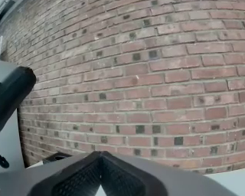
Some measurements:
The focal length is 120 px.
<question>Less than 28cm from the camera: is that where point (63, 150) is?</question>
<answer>no</answer>
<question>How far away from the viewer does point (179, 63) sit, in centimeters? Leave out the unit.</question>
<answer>51.0</answer>
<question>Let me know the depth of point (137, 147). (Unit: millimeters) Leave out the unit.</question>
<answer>560</answer>
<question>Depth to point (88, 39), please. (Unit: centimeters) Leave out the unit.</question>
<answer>62.6</answer>
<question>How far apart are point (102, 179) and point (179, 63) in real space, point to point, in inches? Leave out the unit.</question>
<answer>21.8</answer>
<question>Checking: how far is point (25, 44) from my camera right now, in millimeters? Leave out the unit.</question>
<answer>808</answer>
